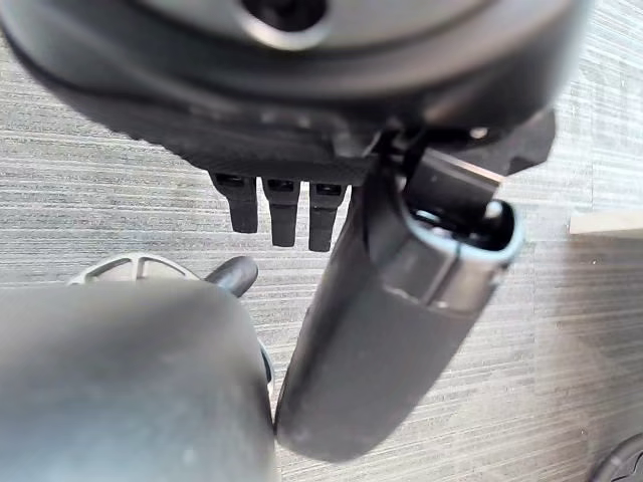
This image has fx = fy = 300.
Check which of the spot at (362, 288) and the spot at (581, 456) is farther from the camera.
spot at (581, 456)
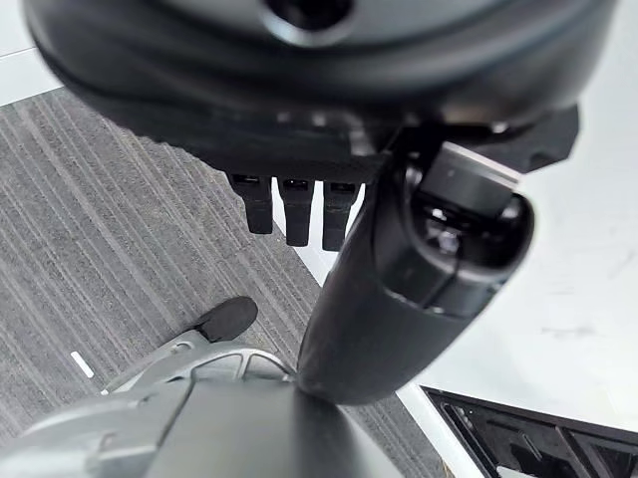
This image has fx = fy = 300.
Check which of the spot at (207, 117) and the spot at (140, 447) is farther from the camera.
spot at (140, 447)
